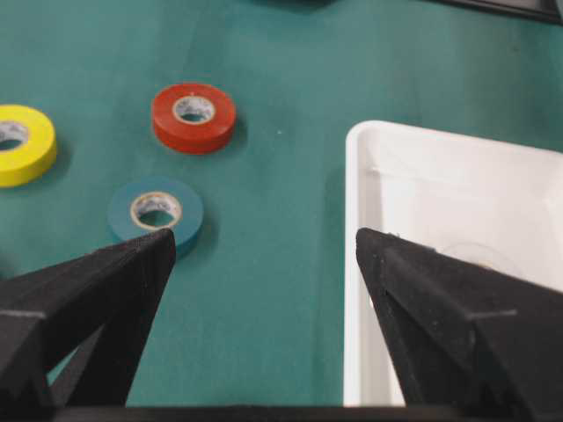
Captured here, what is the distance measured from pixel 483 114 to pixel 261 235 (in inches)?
11.15

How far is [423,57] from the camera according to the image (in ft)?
2.04

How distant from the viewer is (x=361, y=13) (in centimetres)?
65.7

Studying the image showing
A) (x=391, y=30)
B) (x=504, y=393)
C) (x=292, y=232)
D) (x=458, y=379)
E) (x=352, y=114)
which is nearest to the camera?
(x=504, y=393)

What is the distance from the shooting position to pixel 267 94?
1.785 ft

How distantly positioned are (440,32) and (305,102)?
0.22 meters

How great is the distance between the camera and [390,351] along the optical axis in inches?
5.17

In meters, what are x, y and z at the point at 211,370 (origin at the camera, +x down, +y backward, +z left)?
(0.098, -0.367, 0.043)

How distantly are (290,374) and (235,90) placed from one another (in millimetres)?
283

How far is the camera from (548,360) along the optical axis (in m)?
0.08

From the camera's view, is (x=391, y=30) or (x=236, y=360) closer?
(x=236, y=360)

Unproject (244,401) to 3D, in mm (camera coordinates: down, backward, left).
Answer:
(114, -357, 21)

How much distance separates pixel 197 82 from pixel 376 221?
0.713 feet

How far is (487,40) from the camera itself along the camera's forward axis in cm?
66.5

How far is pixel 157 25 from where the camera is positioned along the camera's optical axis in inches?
22.99

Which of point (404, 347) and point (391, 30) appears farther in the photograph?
point (391, 30)

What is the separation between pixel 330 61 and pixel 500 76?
7.48 inches

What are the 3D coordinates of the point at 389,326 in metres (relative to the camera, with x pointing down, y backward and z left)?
(0.025, -0.132, -0.026)

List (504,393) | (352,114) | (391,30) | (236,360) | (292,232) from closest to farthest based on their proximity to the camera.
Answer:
(504,393), (236,360), (292,232), (352,114), (391,30)

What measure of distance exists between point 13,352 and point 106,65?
19.65 inches

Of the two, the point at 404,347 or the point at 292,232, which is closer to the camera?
the point at 404,347

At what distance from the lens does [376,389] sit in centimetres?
37.7

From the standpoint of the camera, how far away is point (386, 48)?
0.62 meters
